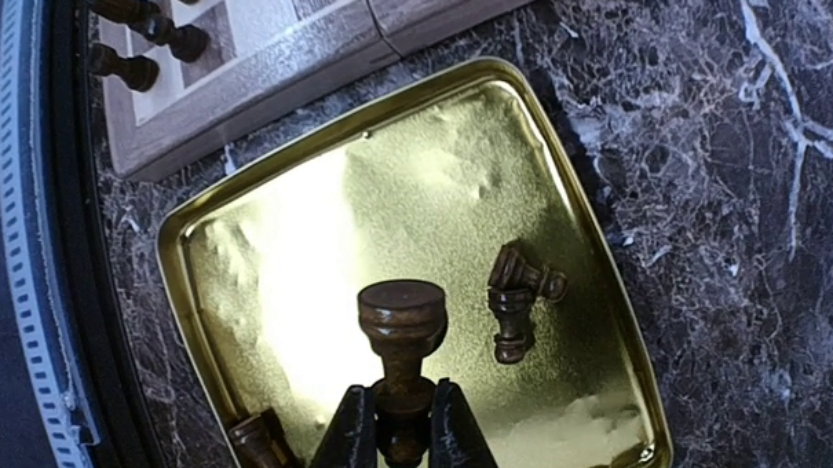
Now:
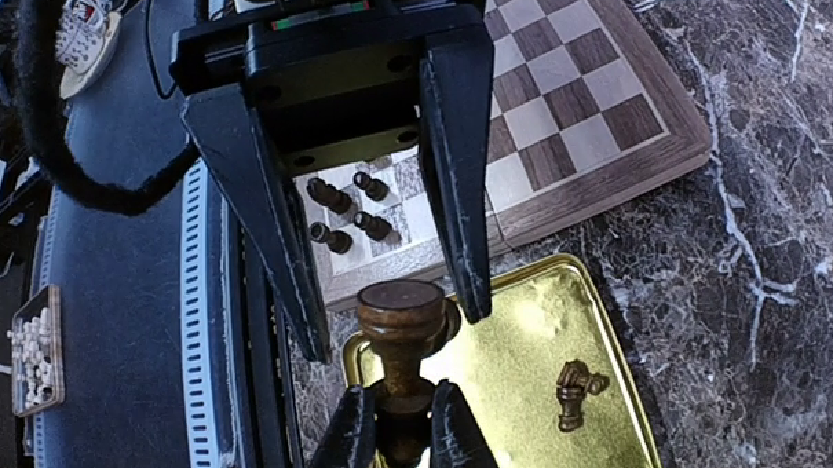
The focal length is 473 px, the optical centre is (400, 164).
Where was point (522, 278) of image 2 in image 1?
[419, 104]
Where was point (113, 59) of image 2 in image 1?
out of view
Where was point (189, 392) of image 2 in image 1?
[20, 314]
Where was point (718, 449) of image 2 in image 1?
[741, 379]
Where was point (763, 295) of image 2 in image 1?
[804, 142]
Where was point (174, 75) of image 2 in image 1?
moved
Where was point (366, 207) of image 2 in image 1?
[175, 14]
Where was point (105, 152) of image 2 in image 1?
out of view
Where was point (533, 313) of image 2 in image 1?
[442, 161]
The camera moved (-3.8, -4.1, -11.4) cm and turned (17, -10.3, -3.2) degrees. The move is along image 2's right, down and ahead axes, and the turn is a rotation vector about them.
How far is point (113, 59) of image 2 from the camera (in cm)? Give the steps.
Match in image 1: out of view, so can't triangulate
Depth by eye ≈ 71.9 cm
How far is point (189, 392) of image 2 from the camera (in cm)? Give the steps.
Match in image 1: (20, 314)
Lens distortion: too large to triangulate
Depth by eye ≈ 36.4 cm
